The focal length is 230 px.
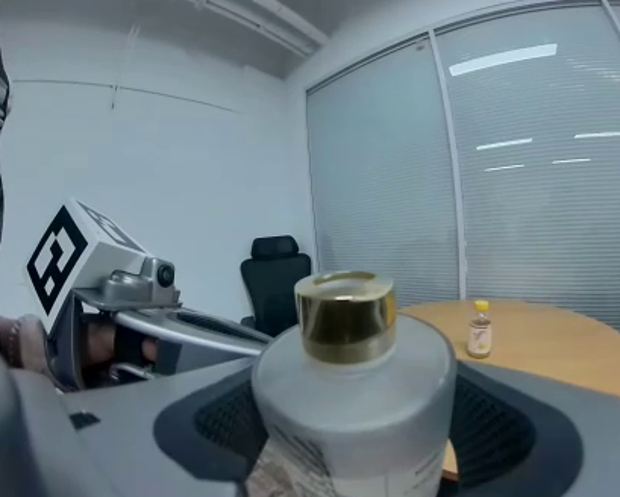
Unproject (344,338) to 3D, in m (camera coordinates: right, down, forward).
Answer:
(0.009, 0.025, 0.061)

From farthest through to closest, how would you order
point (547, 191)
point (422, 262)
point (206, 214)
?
point (206, 214), point (422, 262), point (547, 191)

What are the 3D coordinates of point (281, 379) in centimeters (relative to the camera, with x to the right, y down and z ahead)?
(-1.0, 4.0, 6.7)

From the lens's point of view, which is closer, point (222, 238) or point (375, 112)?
point (375, 112)

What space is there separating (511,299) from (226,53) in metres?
2.626

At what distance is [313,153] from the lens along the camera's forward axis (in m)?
1.727

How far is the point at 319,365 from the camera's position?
6.4cm

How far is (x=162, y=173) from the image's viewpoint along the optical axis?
1.335m

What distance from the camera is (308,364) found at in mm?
68

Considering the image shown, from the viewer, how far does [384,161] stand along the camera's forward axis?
1316 millimetres

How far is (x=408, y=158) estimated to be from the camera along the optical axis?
1.204 metres

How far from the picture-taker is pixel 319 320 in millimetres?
64

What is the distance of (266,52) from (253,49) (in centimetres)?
13.1

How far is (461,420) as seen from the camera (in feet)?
0.188

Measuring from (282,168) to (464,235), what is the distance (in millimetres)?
1487

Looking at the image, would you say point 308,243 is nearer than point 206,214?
No

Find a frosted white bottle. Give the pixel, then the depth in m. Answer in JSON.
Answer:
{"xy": [356, 423], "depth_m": 0.048}

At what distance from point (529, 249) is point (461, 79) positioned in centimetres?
99.9
